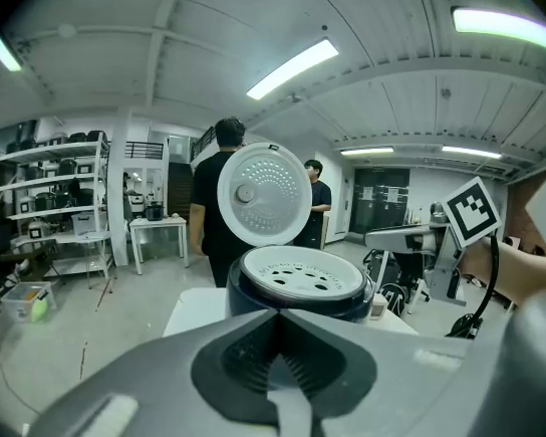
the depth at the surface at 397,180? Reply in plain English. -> Roughly 3.74 m.
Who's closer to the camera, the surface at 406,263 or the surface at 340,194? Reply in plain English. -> The surface at 406,263 is nearer.
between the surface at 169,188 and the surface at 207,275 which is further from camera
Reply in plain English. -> The surface at 169,188 is further.
